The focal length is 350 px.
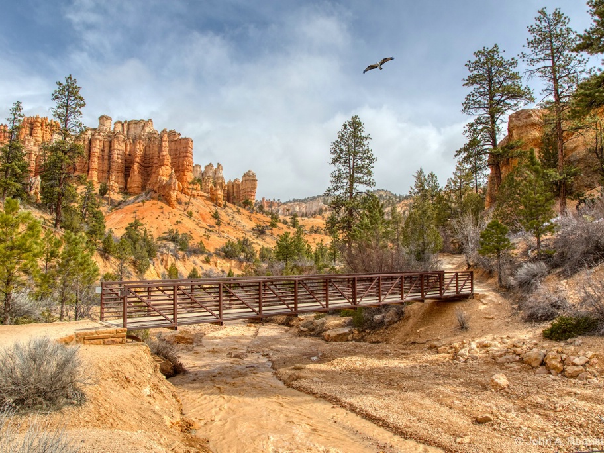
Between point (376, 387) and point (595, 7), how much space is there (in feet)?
49.8

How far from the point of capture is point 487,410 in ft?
28.8

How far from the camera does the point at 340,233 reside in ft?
97.5

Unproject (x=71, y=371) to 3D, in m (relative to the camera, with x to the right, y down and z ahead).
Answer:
(-4.17, 2.62, 6.15)

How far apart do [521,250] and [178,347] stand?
19.5 meters

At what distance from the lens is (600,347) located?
1012 centimetres

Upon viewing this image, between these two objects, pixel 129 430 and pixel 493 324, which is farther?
pixel 493 324

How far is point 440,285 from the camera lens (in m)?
16.7

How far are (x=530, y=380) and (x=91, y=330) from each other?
12458 mm

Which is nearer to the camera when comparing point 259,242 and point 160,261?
point 160,261

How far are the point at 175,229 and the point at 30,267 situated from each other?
50818 mm

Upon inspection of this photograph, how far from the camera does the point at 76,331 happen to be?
946 cm

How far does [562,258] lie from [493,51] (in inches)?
782

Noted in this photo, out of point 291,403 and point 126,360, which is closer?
point 126,360

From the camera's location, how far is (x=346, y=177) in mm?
28834

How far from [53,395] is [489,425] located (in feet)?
29.6

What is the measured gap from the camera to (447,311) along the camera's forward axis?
16708mm

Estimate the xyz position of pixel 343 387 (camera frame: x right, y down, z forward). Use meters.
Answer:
(1.35, 5.33, 11.55)

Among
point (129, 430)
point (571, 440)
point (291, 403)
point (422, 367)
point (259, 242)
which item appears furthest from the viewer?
point (259, 242)

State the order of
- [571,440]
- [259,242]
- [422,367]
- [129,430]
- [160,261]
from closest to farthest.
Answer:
1. [129,430]
2. [571,440]
3. [422,367]
4. [160,261]
5. [259,242]

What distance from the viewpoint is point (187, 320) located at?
10843 mm

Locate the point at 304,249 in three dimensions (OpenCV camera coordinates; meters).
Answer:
(0.22, 2.65, 40.15)

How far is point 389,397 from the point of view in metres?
10.4
